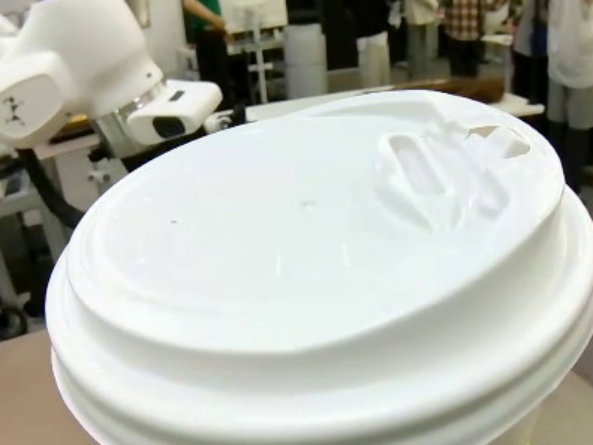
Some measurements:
Now determine: point (x=156, y=107) or point (x=201, y=54), which is farther from the camera? Answer in a sentence.
=> Of point (x=156, y=107) and point (x=201, y=54), the one with the larger depth is point (x=201, y=54).
Estimate depth: point (x=126, y=18). Tell me briefly.
=> By my estimate, point (x=126, y=18) is 48.0 cm from the camera.
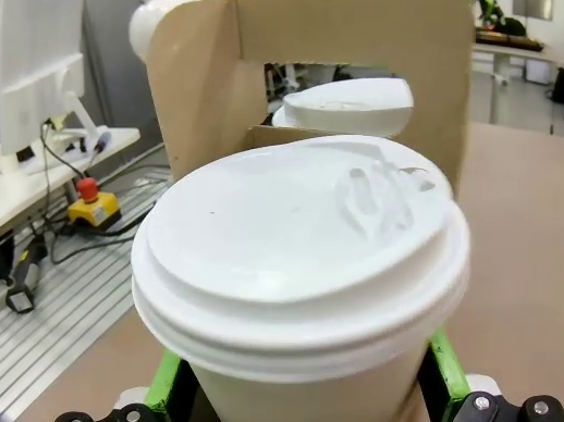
Now determine: point (x=498, y=163) or point (x=561, y=375), which is farther from the camera? Answer in a sentence.
=> Of point (x=498, y=163) and point (x=561, y=375), the one with the larger depth is point (x=498, y=163).
Estimate depth: point (x=556, y=215). Tell me briefly.
=> By my estimate, point (x=556, y=215) is 36.7 cm from the camera.
